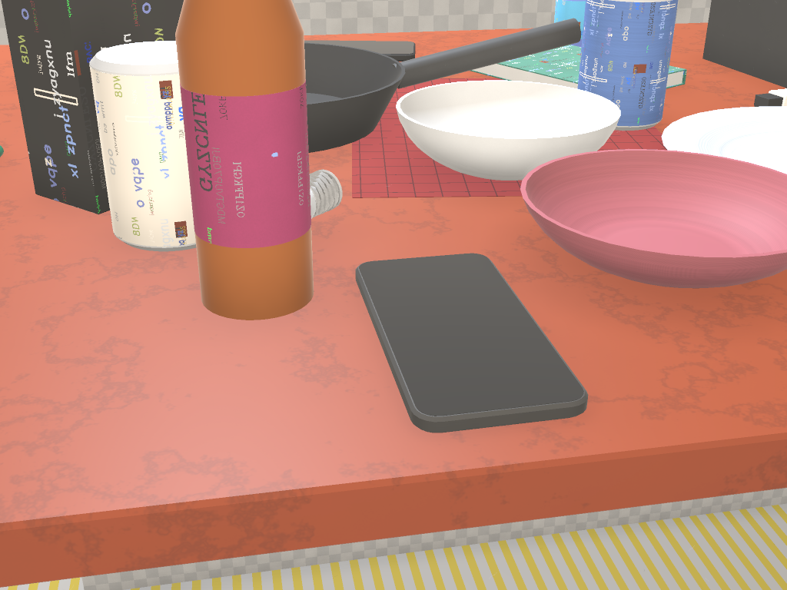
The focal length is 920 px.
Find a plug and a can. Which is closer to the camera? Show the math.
Plug: at (772, 98), depth ≈ 81.2 cm
Can: at (144, 144), depth ≈ 51.4 cm
Depths: 51.4 < 81.2
Closer: can
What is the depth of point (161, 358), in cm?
43.5
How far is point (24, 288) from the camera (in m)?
0.50
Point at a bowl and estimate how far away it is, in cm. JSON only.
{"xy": [664, 215], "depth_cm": 58.5}
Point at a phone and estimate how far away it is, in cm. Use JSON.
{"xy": [465, 345], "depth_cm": 43.1}
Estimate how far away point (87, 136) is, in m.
0.58
